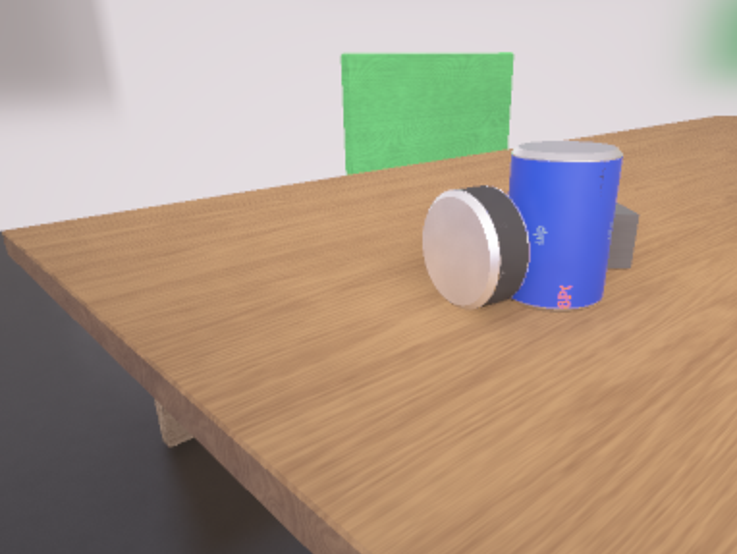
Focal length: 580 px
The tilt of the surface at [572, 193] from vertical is 0 deg.
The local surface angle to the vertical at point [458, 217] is 0 deg.
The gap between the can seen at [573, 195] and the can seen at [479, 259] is 0.5 centimetres.
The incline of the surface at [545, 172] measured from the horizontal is 90 deg.
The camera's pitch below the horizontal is 19 deg.
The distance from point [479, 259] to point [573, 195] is 7.3 centimetres.
